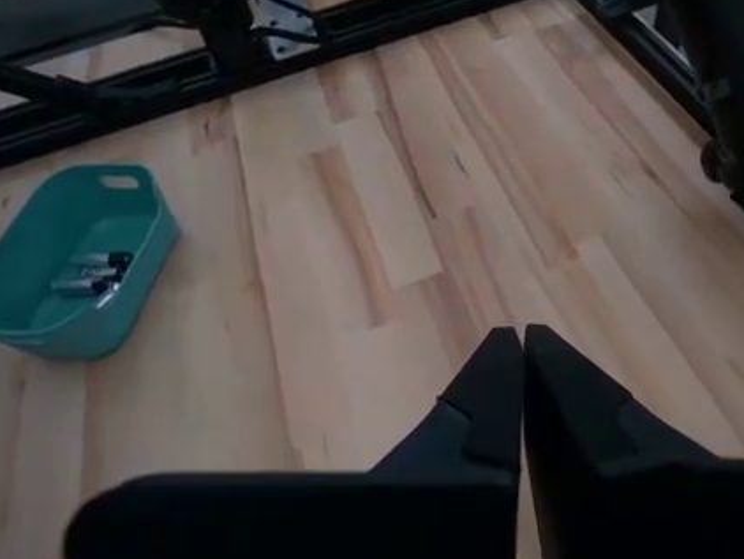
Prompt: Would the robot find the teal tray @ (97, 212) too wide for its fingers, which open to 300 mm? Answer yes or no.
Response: no

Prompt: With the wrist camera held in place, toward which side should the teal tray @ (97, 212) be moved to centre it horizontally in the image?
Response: right

